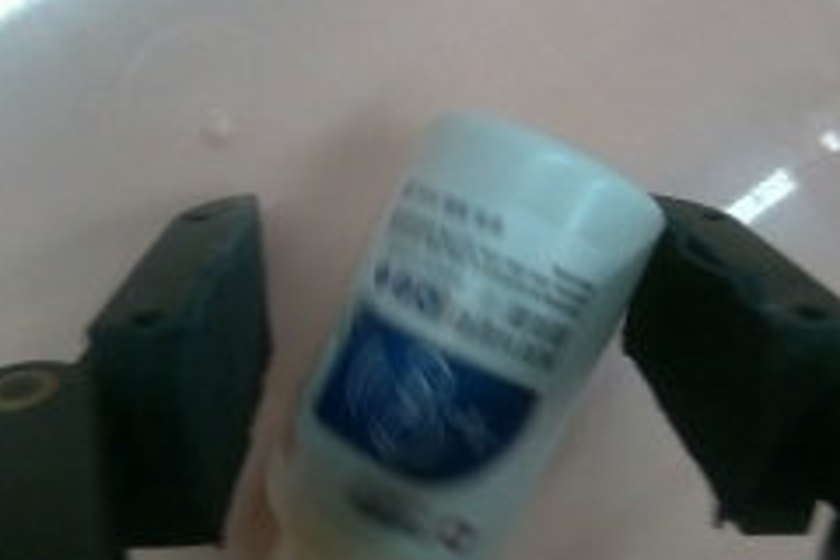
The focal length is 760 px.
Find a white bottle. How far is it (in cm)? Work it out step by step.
Location: (505, 260)
Endpoints: (313, 385), (529, 493)
Span in the image = √((529 − 313)² + (493 − 385)²) = 241 px
Real span ≈ 2.7 cm
Depth = focal length × real span / span in the image = 760 × 2.7 / 241 = 8.5 cm
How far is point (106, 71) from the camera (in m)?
0.099
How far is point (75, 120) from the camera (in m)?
0.099
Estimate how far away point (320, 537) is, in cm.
8.6
